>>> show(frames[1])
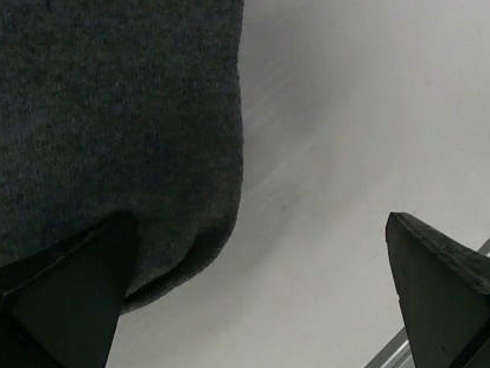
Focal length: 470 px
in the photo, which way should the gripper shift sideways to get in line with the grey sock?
left

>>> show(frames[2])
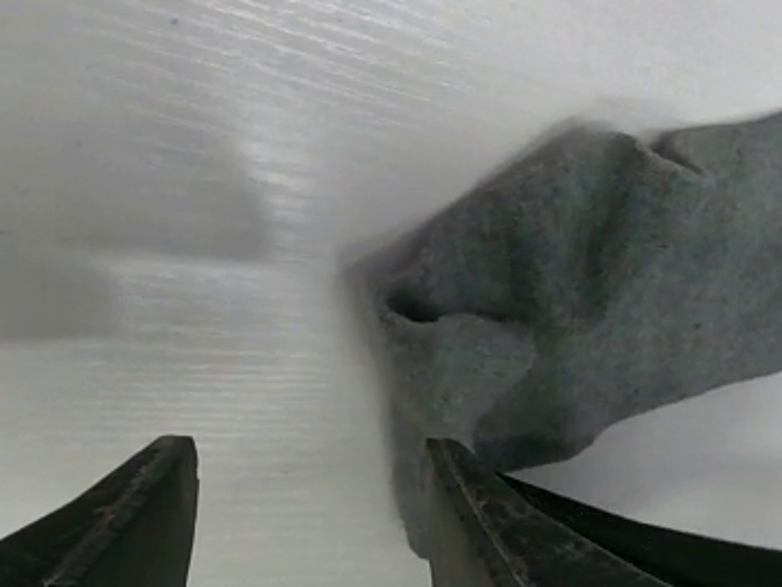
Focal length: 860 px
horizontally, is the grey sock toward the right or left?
right

